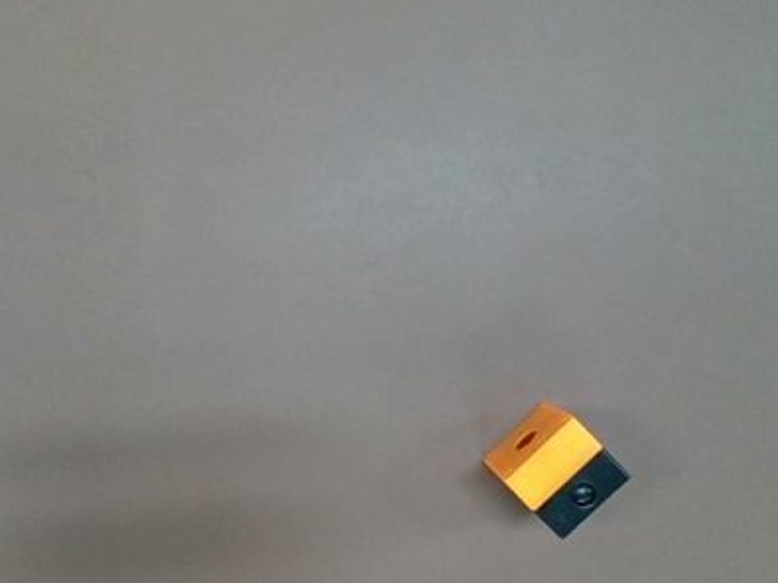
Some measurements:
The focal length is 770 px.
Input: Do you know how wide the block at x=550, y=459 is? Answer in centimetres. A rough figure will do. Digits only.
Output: 9
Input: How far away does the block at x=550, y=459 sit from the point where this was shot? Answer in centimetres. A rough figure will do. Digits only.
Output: 57
